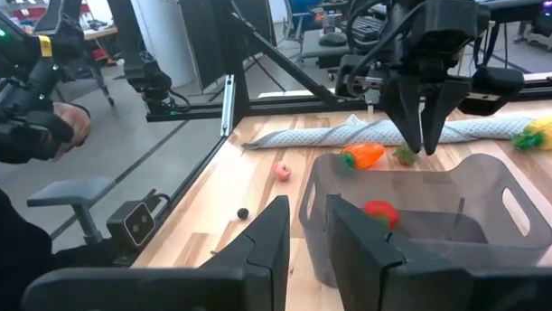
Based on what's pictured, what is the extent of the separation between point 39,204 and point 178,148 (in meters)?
1.937

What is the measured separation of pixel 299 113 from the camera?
70.3 centimetres

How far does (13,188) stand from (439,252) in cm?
322.9

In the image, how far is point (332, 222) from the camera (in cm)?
9.7

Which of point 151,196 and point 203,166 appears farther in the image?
point 203,166

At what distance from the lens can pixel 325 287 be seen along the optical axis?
29.2cm

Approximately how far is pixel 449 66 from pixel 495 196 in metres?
0.145

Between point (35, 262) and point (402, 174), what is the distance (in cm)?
73.6

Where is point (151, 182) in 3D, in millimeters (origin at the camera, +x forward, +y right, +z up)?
(2223, -943, -202)

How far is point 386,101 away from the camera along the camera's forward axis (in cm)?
32.5

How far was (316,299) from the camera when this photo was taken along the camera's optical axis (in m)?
0.281

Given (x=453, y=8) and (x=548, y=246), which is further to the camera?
(x=453, y=8)

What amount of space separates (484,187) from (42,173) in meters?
3.295

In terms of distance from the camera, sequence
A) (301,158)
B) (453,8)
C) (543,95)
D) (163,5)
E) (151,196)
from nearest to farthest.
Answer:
(453,8) < (151,196) < (301,158) < (543,95) < (163,5)

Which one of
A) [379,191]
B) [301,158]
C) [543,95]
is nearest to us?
[379,191]

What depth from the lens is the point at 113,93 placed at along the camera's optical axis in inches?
184.65

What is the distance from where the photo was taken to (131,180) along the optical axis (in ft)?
7.526

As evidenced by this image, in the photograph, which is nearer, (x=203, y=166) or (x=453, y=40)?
(x=453, y=40)

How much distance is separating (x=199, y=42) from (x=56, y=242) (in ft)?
8.710

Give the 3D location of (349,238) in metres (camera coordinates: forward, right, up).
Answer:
(0.083, 0.021, -0.024)

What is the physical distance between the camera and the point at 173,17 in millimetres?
3764

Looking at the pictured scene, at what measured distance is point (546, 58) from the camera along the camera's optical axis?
3.230m

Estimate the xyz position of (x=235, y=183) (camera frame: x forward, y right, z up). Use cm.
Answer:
(48.0, -6.6, -4.5)
